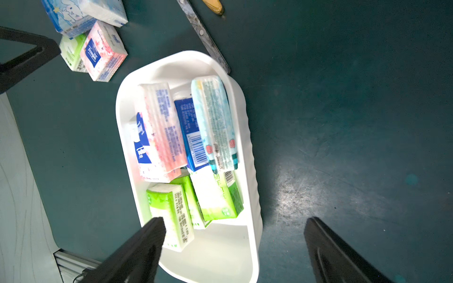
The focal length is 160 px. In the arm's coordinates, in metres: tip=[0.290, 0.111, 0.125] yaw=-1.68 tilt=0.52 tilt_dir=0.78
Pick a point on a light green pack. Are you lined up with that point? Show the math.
Light green pack: pixel (216, 187)
Going straight down, the gripper lands at: (272, 169)
Offset right in the picture: about -0.062 m
Offset up in the picture: about -0.020 m
Picture right, in the arm's axes = (cos(yaw), sin(yaw)) = (cos(-1.68), sin(-1.68)) = (-0.109, -0.994)
Picture up, in the arm's axes = (-sin(yaw), cos(yaw)) = (0.994, -0.109)
Move = offset right * picture right + offset up * picture up = -0.062 * (-0.109, -0.994) + (-0.020) * (0.994, -0.109) = (-0.013, 0.064) m
New position = tip + move = (0.290, 0.111) + (-0.013, 0.064) = (0.277, 0.175) m
Length of the move = sqrt((-0.013)^2 + 0.064^2) = 0.065 m
Lined up (within 0.02 m)? 0.065 >= 0.02, so no
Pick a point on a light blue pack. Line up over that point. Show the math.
Light blue pack: pixel (71, 22)
Going straight down, the gripper lands at: (272, 169)
Offset right in the picture: about -0.302 m
Offset up in the picture: about 0.192 m
Picture right, in the arm's axes = (cos(yaw), sin(yaw)) = (cos(-1.68), sin(-1.68)) = (-0.109, -0.994)
Picture up, in the arm's axes = (-sin(yaw), cos(yaw)) = (0.994, -0.109)
Move = offset right * picture right + offset up * picture up = -0.302 * (-0.109, -0.994) + 0.192 * (0.994, -0.109) = (0.224, 0.279) m
New position = tip + move = (0.290, 0.111) + (0.224, 0.279) = (0.514, 0.390) m
Length of the move = sqrt(0.224^2 + 0.279^2) = 0.358 m
Lined up before the move (within 0.02 m)? 0.358 >= 0.02, so no
